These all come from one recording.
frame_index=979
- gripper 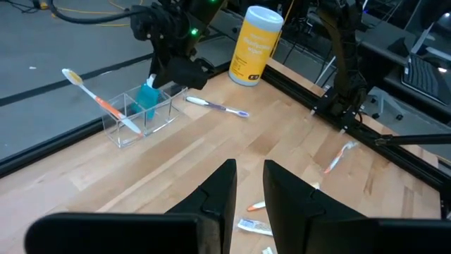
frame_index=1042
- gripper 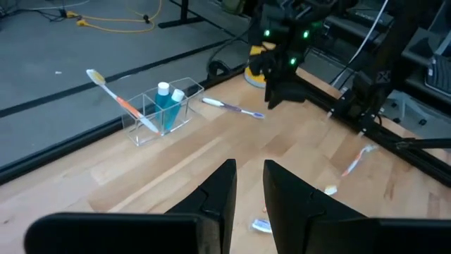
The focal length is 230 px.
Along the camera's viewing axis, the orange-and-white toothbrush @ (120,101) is 43.1cm out.
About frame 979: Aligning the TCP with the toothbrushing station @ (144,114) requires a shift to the left.
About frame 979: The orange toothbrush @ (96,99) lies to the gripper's left.
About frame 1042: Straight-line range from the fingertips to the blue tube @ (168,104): 41.8cm.
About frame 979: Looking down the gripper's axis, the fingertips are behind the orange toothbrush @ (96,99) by 30.5cm.
